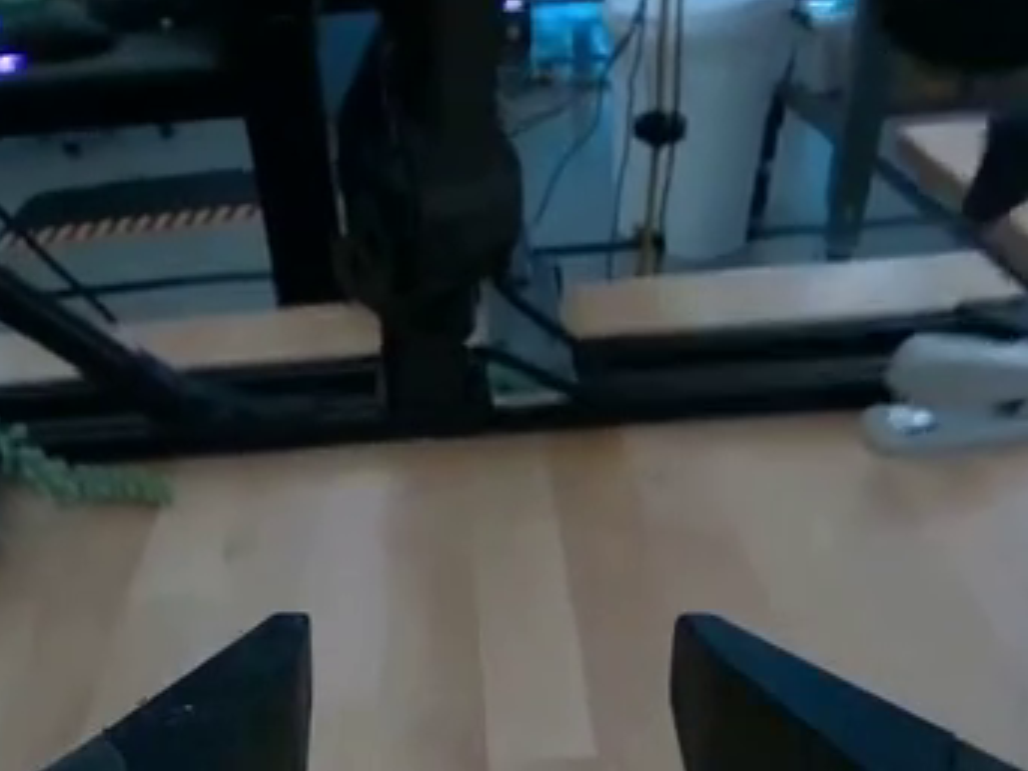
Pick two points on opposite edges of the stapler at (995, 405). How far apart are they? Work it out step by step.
True size ≈ 5.5 cm
Endpoints: (995, 340), (995, 445)
Apparent size = 445 - 340 = 105 px
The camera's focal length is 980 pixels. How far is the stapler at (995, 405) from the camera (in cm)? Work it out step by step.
Distance = focal length * true size / apparent size = 980 * 5.5 / 105 = 51.3 cm
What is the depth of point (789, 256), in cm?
232.1
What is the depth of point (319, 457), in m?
0.570
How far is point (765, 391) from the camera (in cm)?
54.7
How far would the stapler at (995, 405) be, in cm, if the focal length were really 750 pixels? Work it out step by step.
Distance = focal length * true size / apparent size = 750 * 5.5 / 105 = 39.3 cm
